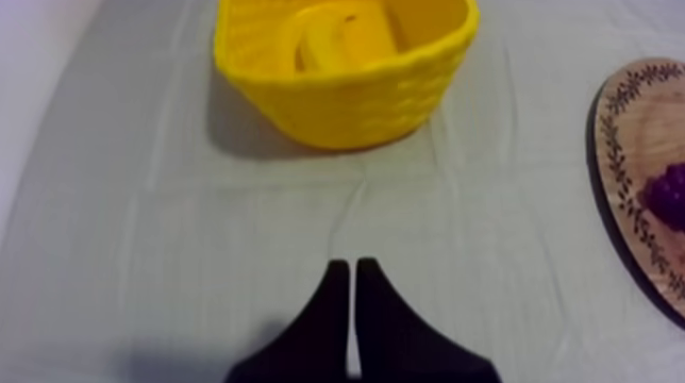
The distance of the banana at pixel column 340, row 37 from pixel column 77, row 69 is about 0.377m.
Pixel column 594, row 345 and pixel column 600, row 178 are 0.143m apart.
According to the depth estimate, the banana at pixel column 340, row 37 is 0.400m from the camera.
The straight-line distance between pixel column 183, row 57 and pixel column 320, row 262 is 0.302m.
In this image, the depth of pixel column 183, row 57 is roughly 0.444m.
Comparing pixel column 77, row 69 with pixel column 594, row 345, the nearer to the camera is pixel column 594, row 345.
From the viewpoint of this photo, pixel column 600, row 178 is 0.306m away.
